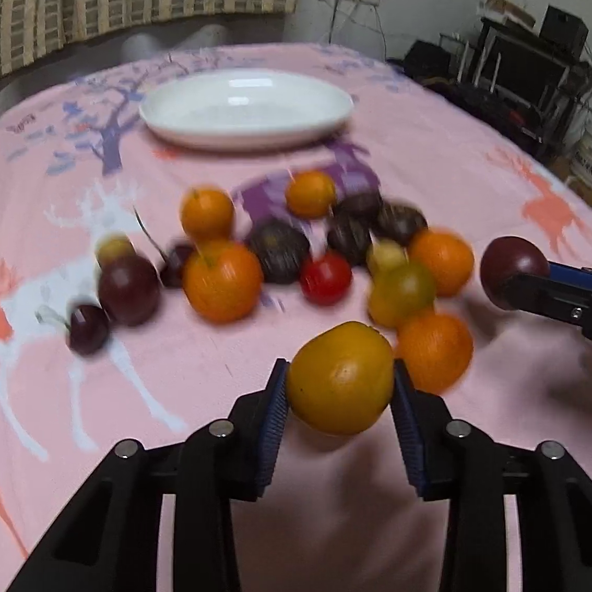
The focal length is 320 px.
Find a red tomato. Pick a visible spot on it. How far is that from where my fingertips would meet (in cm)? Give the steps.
Where the fingertips would meet: at (338, 373), depth ≈ 13.1 cm
Red tomato: at (325, 277), depth ≈ 17.3 cm
Forward = object depth - fingertip depth = 17.3 - 13.1 = 4.2 cm
Right of the fingertips ≈ -0.7 cm
Down from the fingertips ≈ -4.1 cm
Total distance = √(forward² + right² + down²) = √(4.2² + (-0.7)² + (-4.1)²) = 5.9 cm
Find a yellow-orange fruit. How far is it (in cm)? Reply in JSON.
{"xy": [341, 377], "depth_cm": 9.7}
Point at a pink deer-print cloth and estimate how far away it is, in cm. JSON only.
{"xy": [448, 155], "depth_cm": 35.6}
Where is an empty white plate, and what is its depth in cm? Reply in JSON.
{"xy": [247, 108], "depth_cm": 35.1}
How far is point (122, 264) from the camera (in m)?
0.140
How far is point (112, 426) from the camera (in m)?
0.118
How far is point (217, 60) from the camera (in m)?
0.496
